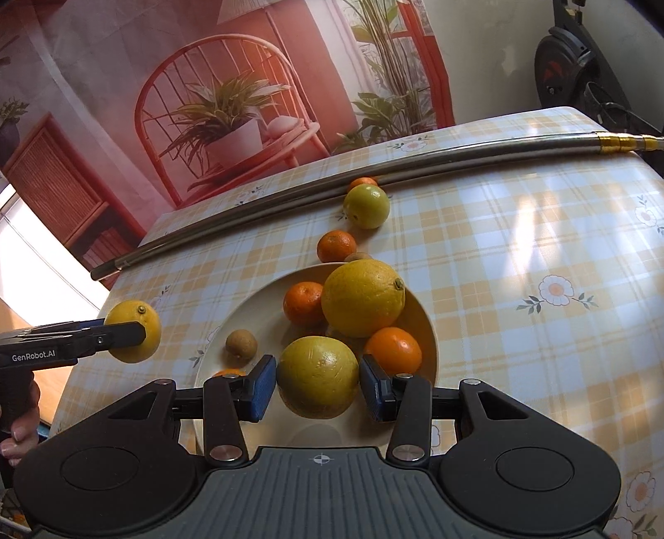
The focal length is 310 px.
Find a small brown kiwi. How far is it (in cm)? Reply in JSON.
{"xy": [240, 341], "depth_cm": 25.9}
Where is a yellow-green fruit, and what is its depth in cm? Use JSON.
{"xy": [316, 369], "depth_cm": 12.4}
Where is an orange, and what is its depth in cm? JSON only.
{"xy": [393, 347], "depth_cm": 18.6}
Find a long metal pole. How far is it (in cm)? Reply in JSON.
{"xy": [450, 159], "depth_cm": 30.8}
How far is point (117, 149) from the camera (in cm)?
55.0
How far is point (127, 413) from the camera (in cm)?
6.6
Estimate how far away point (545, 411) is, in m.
0.145
